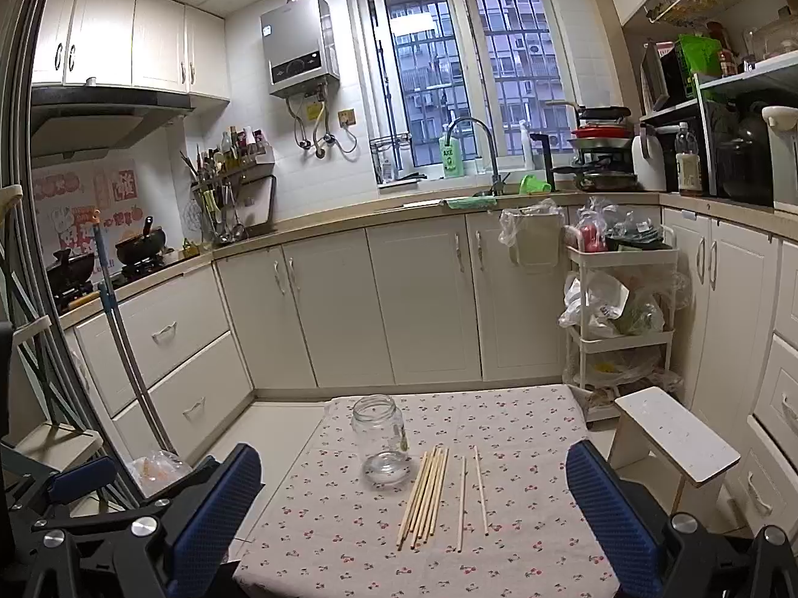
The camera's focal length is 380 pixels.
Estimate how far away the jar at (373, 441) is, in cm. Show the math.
True size ~ 7.9 cm
Opposite edges: (357, 445), (405, 435)
Size in pixels = sqrt((405 - 357)**2 + (445 - 435)**2) = 49 px
Depth = focal length * true size / size in pixels = 380 * 7.9 / 49 = 61.3 cm
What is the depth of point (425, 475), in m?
0.58
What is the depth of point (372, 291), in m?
1.45
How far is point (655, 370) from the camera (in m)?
1.15
